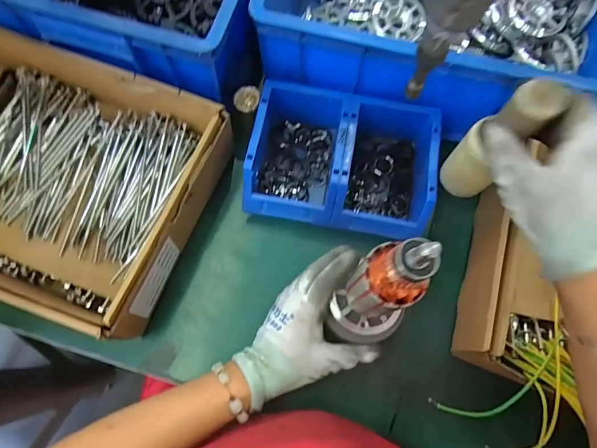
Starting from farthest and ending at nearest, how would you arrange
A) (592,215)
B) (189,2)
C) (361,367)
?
(189,2), (361,367), (592,215)

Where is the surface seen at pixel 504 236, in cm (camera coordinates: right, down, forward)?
(20.5, 1.3, 39.0)

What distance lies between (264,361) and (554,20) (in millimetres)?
532

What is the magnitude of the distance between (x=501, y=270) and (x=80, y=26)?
1.610ft

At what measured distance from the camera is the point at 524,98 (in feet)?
0.902

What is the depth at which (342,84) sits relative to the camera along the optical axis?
46.4 cm

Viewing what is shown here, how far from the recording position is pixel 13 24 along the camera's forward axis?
0.439m

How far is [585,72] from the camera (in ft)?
1.606

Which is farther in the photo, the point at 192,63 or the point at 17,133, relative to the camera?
the point at 17,133

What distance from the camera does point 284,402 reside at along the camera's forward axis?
41.6 centimetres

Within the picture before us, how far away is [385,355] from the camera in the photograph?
448 mm

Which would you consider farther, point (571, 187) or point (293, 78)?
point (293, 78)

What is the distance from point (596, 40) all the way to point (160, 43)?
512mm

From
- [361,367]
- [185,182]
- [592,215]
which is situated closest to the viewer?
[592,215]

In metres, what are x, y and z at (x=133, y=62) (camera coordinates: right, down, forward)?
(-0.179, -0.176, 0.427)

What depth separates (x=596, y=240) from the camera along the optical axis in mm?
271

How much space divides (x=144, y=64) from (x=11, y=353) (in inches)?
42.19

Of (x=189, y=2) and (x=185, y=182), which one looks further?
(x=189, y=2)

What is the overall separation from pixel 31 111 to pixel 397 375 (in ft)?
1.752

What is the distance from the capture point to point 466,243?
48.3 centimetres

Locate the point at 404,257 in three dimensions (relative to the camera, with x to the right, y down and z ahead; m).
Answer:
(0.065, 0.021, 0.241)

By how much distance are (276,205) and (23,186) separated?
0.286m

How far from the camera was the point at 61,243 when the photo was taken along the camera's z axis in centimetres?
42.4
